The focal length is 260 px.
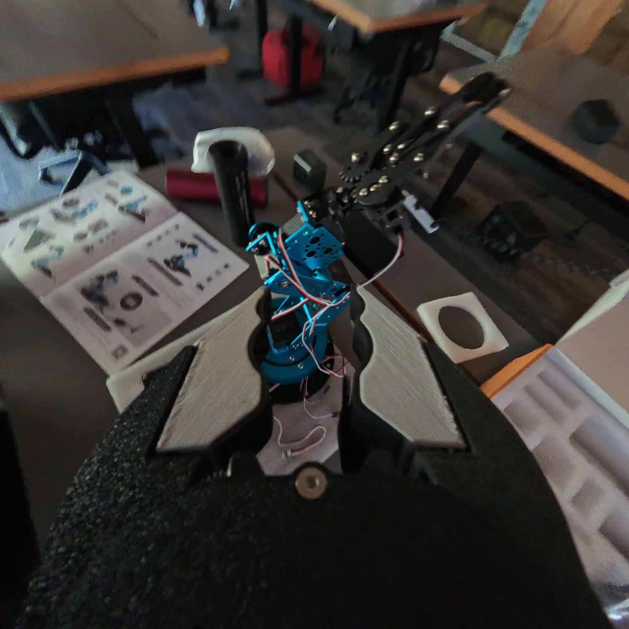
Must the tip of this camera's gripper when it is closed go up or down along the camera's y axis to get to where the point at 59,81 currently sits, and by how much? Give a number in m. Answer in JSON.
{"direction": "up", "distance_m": 0.598}

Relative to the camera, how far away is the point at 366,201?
175 mm

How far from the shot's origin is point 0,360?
0.40m

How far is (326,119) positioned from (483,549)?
2.61m

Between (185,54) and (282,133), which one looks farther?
(185,54)

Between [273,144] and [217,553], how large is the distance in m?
0.83

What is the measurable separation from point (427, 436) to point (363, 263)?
1.650ft

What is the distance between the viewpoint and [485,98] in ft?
0.49

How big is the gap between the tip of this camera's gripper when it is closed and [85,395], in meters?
0.42

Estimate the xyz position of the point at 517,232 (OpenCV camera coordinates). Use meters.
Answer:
(1.073, -0.431, 1.393)

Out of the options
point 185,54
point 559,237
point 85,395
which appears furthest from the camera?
point 559,237

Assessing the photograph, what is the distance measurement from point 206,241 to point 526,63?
1.43m

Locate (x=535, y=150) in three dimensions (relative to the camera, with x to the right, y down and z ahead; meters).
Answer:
(0.756, -0.561, 0.902)

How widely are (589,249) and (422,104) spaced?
1.81 metres

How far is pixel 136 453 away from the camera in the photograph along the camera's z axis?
6.0 centimetres

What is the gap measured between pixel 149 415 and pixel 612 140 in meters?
1.32

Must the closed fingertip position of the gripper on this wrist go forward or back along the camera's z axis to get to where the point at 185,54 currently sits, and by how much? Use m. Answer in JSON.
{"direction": "forward", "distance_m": 0.652}

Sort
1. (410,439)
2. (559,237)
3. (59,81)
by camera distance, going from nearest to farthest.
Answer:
(410,439)
(59,81)
(559,237)

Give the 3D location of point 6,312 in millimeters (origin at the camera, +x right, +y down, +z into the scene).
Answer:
(-503, -3, 431)

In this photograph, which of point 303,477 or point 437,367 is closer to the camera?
point 303,477

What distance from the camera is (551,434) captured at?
0.34m

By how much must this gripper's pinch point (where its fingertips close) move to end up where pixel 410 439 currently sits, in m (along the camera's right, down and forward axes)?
(0.024, 0.045, -0.089)

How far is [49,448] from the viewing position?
0.35 metres

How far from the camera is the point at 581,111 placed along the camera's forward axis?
0.80m

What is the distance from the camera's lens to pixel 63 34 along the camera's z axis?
79.3 centimetres

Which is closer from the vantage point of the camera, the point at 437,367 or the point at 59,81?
the point at 437,367

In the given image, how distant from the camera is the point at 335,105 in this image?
87.24 inches
